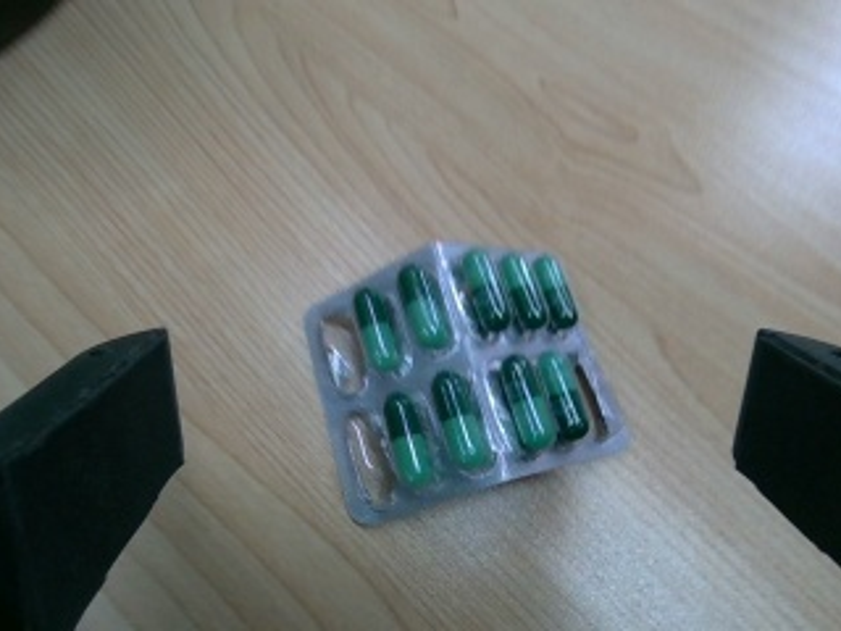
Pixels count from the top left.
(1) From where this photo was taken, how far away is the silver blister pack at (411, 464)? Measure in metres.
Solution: 0.123 metres or so.
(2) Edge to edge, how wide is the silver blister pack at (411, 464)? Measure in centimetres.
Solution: 6.9 centimetres
